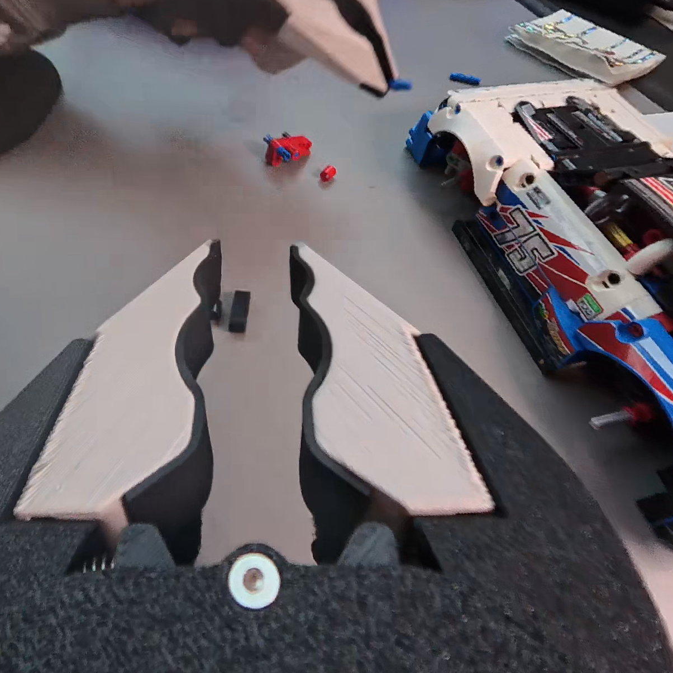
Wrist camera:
Input: Give me the range from the camera to the red sub-assembly seen at (286,149).
Output: 27.3 cm or so.
Input: Give me the range from the camera to the red bush seen at (328,173).
Output: 27.4 cm or so.
Input: Give me the range from the camera to the spot at (388,254).
Output: 25.7 cm or so.
